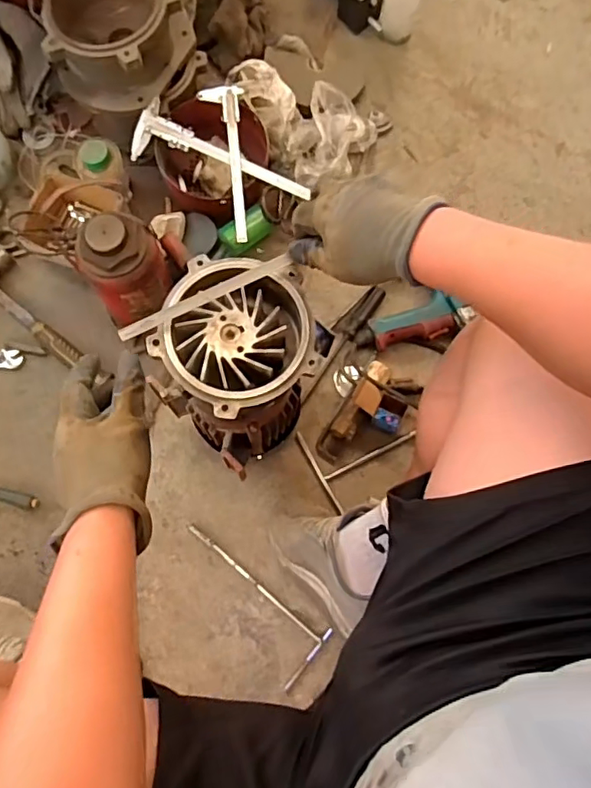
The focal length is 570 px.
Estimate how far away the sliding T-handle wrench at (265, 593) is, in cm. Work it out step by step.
Opposite edges: (189, 523), (290, 693)
Real span across the line of sight ≈ 32.1 cm
Span in pixels = √((290 − 189)² + (693 − 523)²) = 198 px
Depth = focal length × real span / span in pixels = 570 × 32.1 / 198 = 92.4 cm
